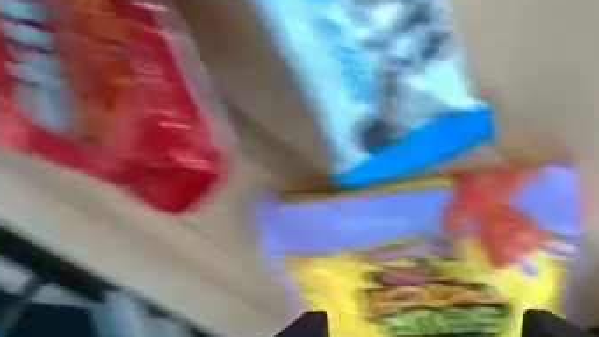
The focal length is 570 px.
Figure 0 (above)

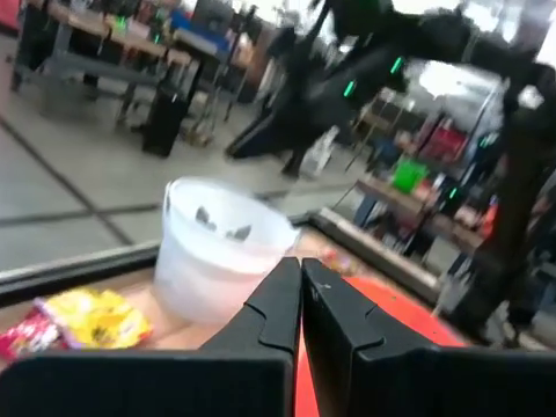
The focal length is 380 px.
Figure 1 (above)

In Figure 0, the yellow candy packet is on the right.
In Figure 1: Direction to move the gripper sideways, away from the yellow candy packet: right.
